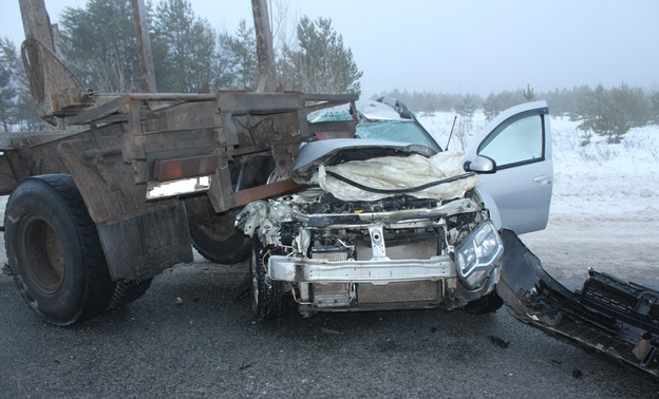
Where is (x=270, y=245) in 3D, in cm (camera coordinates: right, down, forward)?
(-43, 34, 372)

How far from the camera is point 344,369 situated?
10.5 feet

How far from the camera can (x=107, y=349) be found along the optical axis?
357 cm

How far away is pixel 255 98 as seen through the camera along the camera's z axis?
3.79 metres

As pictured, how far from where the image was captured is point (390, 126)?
586 cm

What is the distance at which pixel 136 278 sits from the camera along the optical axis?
378cm

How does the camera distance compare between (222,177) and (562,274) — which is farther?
(562,274)

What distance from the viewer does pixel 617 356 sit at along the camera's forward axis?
2855 millimetres

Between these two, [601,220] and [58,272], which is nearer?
[58,272]

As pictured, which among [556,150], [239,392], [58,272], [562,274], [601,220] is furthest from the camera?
[556,150]

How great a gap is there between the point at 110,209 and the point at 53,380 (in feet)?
3.94

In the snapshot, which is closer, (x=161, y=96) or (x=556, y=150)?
(x=161, y=96)

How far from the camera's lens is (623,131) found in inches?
747

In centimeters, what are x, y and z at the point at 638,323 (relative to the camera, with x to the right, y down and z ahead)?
(188, 76, 306)

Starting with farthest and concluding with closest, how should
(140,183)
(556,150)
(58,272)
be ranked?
(556,150) → (58,272) → (140,183)

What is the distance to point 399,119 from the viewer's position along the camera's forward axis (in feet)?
19.6

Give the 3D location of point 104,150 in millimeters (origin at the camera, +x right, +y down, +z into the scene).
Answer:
(-1676, -365, 3736)

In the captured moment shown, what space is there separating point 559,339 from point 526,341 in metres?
0.42

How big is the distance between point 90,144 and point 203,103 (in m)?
1.00

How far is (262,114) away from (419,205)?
1.50m

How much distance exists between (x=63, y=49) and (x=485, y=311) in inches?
949

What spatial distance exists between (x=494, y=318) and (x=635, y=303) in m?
1.09

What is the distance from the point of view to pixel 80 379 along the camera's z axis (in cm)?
313
